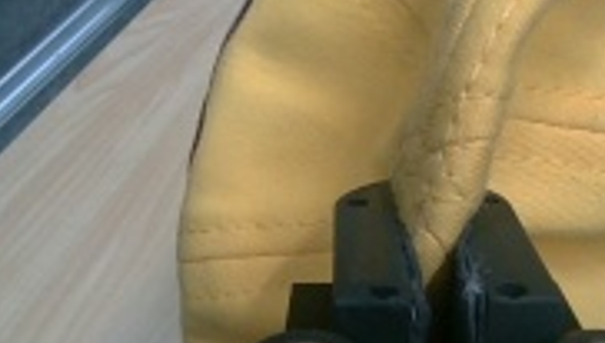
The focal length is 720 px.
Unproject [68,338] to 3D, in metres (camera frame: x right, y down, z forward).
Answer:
(-0.137, 0.098, 0.428)

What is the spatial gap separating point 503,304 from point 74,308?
0.399 metres

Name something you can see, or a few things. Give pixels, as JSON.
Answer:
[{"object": "hat", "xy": [526, 71]}]

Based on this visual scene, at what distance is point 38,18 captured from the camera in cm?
143.1

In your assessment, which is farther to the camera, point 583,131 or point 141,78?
point 141,78

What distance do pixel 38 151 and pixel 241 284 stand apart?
399 millimetres

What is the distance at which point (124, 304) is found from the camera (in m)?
0.434

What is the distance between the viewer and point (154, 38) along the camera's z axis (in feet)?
1.776

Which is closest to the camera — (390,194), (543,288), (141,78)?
(543,288)

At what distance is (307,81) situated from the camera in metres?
0.133

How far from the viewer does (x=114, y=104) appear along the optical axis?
1.683ft

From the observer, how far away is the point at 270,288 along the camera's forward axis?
0.139m

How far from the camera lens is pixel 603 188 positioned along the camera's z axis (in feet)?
0.380

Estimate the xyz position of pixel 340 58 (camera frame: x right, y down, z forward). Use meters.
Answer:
(0.007, -0.020, 0.129)

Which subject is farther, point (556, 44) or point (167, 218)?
point (167, 218)

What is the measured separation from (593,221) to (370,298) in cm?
5.6

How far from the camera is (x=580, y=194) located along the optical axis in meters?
0.116

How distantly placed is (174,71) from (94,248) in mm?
140
